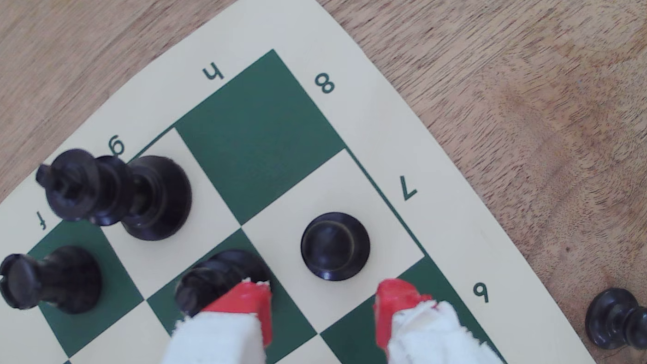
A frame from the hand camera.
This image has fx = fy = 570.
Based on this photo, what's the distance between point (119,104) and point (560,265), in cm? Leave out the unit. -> 14.2
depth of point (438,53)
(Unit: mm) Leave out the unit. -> 162
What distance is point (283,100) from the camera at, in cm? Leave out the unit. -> 16.3
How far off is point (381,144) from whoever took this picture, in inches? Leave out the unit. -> 6.3
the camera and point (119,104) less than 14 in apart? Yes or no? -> yes
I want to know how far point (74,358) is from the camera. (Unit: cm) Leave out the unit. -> 16.0
